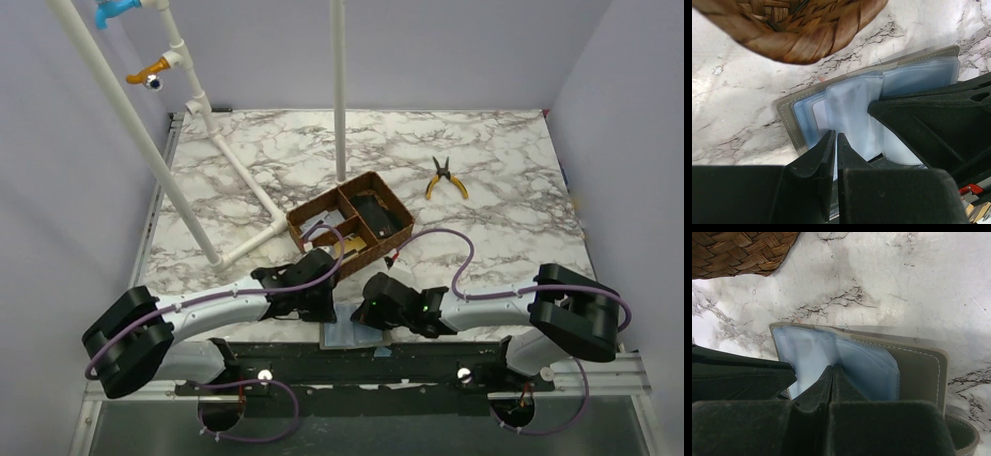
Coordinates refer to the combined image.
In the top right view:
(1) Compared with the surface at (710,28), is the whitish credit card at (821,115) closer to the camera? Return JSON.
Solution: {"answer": false}
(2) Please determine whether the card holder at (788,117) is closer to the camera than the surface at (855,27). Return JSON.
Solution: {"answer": false}
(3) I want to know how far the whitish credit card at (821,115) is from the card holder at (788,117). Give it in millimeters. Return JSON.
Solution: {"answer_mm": 26}
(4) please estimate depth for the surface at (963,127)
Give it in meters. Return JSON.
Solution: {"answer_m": 0.118}
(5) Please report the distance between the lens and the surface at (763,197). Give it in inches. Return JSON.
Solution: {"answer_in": 1.2}
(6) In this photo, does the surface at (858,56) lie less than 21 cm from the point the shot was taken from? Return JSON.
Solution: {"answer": true}
